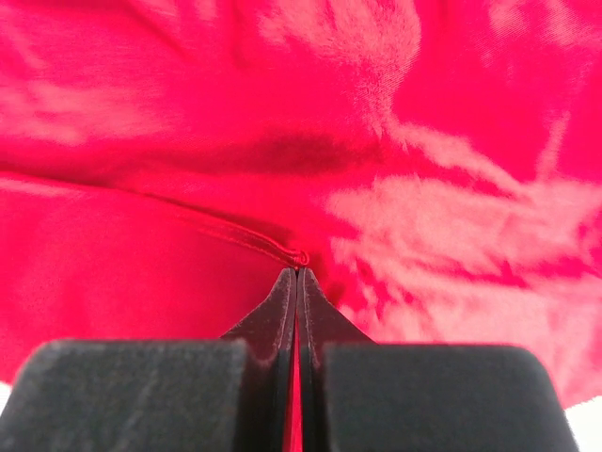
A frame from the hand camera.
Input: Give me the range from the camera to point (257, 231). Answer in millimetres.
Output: 174 millimetres
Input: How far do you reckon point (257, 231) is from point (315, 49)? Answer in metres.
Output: 0.082 metres
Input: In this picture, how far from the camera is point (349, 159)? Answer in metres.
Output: 0.164 metres
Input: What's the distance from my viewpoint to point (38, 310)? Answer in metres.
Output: 0.184 metres
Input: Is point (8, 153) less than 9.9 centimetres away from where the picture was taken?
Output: no
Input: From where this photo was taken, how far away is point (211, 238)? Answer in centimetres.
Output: 17.5 centimetres
